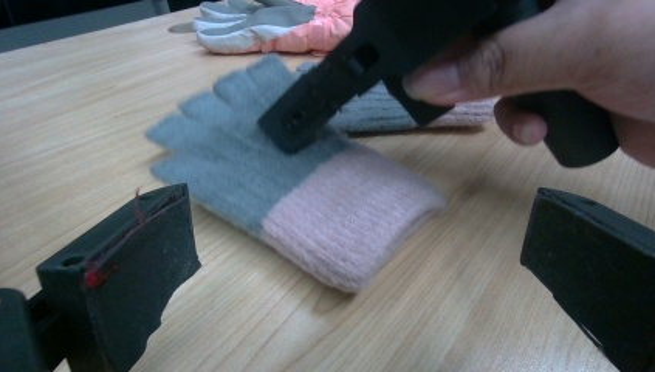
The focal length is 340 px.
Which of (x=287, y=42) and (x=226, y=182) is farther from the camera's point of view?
(x=287, y=42)

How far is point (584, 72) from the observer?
10.8 cm

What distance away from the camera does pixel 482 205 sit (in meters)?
0.18

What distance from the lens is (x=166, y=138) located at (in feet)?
0.64

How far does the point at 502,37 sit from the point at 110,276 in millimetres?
128

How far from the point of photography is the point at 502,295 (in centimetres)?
13.9

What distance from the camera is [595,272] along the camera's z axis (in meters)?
0.07

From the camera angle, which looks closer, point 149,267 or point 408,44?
point 149,267

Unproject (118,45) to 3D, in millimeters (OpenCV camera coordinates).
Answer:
(-241, -162, 384)

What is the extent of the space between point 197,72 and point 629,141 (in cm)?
32.1

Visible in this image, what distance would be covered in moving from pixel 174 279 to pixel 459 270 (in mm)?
117

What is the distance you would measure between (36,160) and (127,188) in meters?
0.08

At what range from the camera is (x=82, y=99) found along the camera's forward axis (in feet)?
0.92

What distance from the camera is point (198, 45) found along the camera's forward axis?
376mm

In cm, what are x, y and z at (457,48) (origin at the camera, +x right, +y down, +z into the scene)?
(4.6, -4.8, 11.8)

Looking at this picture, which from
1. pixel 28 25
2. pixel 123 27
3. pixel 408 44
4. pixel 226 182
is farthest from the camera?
pixel 28 25

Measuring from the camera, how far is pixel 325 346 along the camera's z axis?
12.4 centimetres

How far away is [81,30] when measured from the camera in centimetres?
131.4

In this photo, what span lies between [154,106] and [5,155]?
99mm

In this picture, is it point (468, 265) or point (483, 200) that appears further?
point (483, 200)

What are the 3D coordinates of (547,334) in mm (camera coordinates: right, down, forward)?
(83, 56, 126)

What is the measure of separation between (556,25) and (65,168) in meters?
0.26

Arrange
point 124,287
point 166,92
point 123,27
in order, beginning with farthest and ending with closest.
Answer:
point 123,27 > point 166,92 > point 124,287
